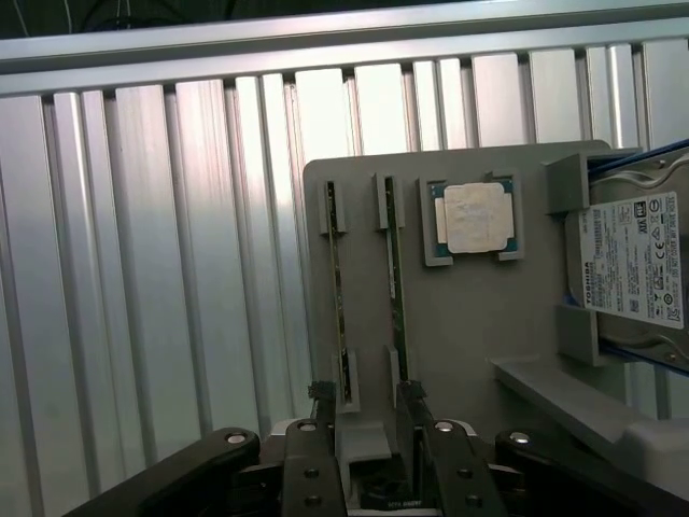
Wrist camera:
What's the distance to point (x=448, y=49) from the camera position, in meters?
0.285

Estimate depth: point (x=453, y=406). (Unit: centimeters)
28.1

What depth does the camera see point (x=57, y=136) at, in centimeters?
28.2

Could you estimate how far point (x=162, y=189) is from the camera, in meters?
0.282

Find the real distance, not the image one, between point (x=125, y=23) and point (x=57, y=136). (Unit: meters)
1.072

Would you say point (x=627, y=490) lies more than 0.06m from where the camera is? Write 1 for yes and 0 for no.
1

